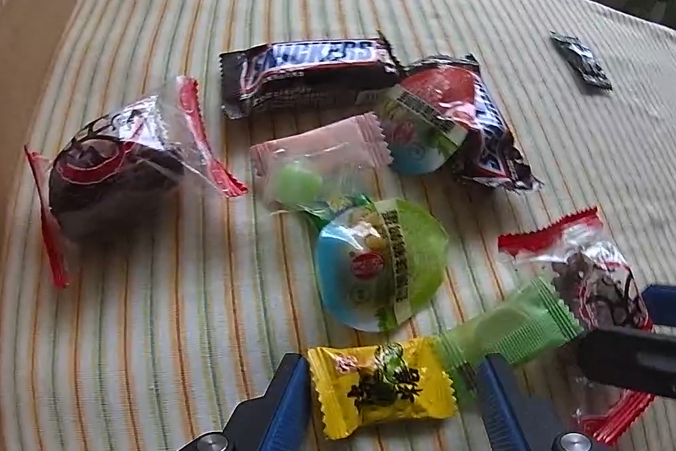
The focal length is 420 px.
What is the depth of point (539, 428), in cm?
7.7
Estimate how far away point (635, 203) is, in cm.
20.5
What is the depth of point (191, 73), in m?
0.158
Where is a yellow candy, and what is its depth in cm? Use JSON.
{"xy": [381, 382], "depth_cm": 12.0}
